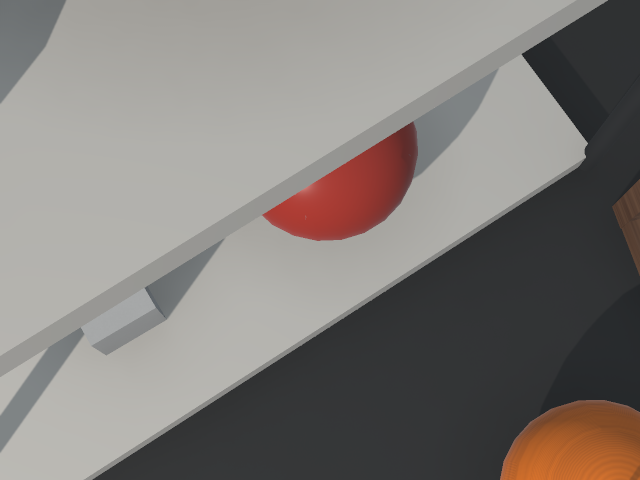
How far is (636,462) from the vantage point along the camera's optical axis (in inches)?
16.21

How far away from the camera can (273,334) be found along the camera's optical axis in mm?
483

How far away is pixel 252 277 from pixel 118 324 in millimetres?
71

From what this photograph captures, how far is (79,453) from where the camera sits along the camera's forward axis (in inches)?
18.52

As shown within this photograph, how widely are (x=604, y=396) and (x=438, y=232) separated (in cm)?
11.1

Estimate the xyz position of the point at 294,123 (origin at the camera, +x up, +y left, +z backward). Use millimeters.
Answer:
(27, 6, -242)

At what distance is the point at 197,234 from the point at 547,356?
0.300 m

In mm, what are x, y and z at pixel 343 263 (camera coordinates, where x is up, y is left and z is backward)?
(-11, -11, -491)

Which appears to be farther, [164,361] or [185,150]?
[164,361]

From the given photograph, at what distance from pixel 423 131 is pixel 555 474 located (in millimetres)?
180

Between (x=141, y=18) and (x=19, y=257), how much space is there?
6.4 cm

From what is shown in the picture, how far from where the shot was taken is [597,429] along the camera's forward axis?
421 mm

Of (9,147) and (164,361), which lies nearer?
(9,147)

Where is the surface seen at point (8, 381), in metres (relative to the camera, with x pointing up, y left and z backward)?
(-0.066, 0.145, -0.478)

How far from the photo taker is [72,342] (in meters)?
0.483

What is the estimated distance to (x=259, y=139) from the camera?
0.241 m

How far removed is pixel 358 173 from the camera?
42.9 centimetres

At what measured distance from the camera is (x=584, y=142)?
505 mm

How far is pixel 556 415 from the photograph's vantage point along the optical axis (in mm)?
437

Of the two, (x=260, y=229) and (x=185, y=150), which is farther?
(x=260, y=229)

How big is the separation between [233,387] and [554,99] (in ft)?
0.695
